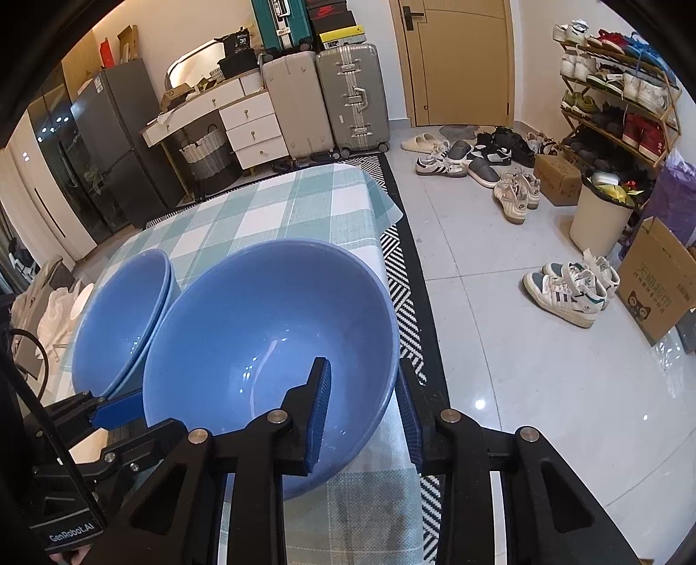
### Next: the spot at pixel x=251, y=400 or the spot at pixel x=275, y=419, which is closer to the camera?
The spot at pixel x=275, y=419

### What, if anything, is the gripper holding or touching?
It is holding a blue bowl by its rim.

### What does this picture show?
A black gripper grips the rim of a blue bowl above a table with a checked cloth, with more blue bowls at the left, and suitcases, a wooden door and many shoes in the room behind.

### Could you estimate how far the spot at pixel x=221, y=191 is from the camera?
~1593 millimetres

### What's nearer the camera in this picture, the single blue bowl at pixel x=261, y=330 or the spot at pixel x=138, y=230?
The single blue bowl at pixel x=261, y=330

